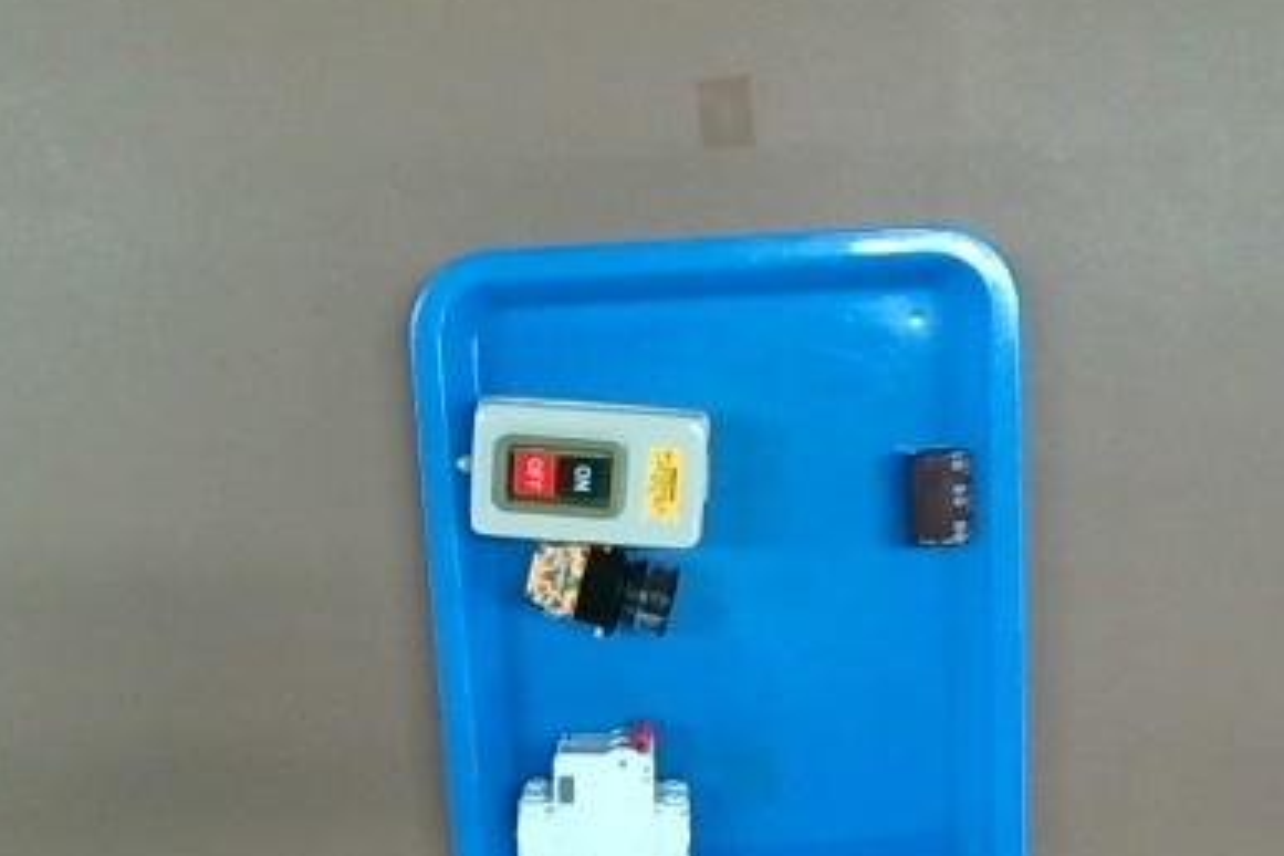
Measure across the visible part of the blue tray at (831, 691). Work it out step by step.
True span ≈ 26.1 cm
Edges: (435, 617), (1018, 584)
Span in pixels = √((1018 - 435)² + (617 - 584)²) = 584 px
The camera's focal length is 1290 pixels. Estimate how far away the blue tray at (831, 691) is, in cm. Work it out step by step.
Depth = focal length × true span / span in pixels = 1290 × 26.1 / 584 = 57.7 cm
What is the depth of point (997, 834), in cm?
59.7
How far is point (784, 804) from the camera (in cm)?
62.2
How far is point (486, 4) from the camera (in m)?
0.56
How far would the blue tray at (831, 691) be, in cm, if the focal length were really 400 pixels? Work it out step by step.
Depth = focal length × true span / span in pixels = 400 × 26.1 / 584 = 17.9 cm
